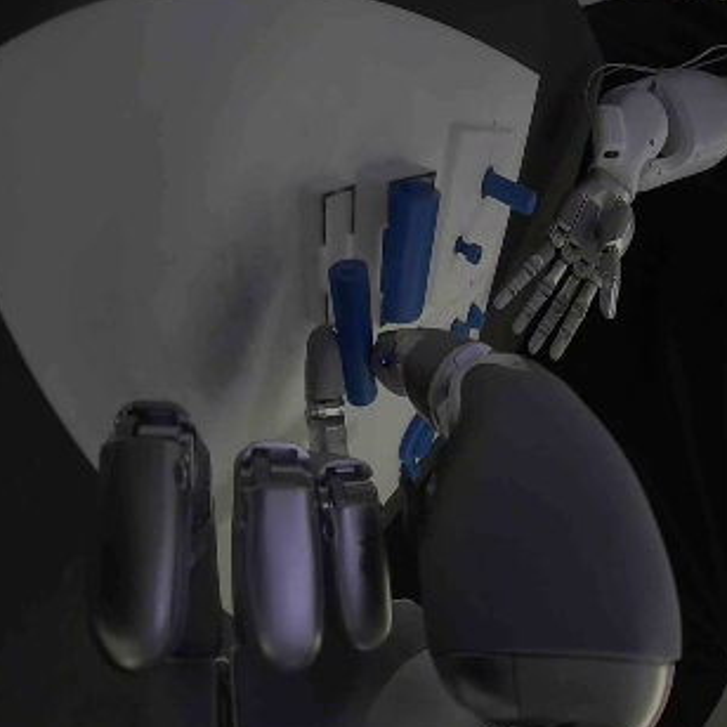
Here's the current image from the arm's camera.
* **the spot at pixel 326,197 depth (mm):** 136
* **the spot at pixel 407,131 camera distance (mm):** 163
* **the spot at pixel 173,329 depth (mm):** 111
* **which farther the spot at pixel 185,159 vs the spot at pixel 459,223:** spot at pixel 459,223
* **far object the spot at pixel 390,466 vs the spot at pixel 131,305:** spot at pixel 390,466
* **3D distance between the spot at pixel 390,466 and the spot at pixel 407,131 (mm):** 270
